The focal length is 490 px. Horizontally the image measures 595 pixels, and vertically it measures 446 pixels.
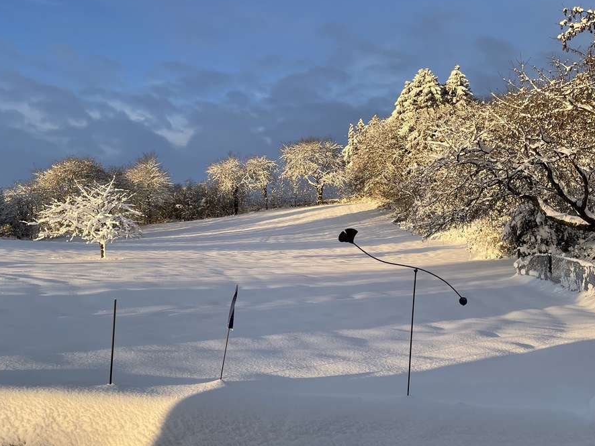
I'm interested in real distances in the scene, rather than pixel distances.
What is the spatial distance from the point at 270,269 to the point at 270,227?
22.2 metres

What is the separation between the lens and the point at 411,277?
684 inches

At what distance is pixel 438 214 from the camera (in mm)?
18575

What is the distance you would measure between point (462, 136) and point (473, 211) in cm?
305

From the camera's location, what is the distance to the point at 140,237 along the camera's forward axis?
34.6 metres

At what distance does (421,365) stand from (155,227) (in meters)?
45.4

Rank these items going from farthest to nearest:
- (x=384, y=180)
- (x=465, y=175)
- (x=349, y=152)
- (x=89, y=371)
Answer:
(x=349, y=152) > (x=384, y=180) > (x=465, y=175) > (x=89, y=371)

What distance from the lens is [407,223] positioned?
72.2 ft

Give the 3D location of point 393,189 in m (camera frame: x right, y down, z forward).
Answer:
(7.41, -2.60, 37.47)

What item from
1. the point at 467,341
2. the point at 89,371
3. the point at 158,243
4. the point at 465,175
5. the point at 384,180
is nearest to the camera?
the point at 89,371

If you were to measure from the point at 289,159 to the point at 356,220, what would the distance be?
1107 inches

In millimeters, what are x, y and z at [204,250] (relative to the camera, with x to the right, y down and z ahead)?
(-5319, 1569, 28460)

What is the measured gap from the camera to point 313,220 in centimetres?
4279

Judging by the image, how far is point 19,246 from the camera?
25.9 m

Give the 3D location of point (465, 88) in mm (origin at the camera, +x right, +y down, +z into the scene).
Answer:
(14582, -11675, 41854)

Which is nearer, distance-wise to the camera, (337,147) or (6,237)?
(6,237)

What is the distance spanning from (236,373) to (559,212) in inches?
545

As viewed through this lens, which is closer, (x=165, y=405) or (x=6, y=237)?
(x=165, y=405)

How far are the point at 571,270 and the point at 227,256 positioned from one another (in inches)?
662

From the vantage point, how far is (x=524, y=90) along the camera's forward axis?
16027 mm

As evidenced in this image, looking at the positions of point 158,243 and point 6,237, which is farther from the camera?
point 6,237

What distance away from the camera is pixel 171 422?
345cm

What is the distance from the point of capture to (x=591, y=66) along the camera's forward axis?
10074 mm
